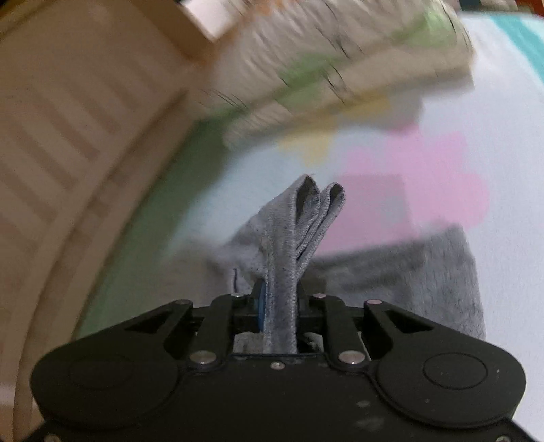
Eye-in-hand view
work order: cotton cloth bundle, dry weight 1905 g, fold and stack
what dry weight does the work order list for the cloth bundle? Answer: the work order lists a dry weight of 1905 g.
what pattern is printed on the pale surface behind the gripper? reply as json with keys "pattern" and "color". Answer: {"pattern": "flower", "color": "pink"}
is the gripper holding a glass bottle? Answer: no, it's pinching a piece of grey fabric.
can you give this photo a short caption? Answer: robot gripper lifting grey cloth
Of the point located at [424, 272] and pixel [150, 208], is the latter farther from the camera? (Y/N) Answer: Y
So how far away from us is pixel [145, 325] in this picture? Answer: 7.1 centimeters
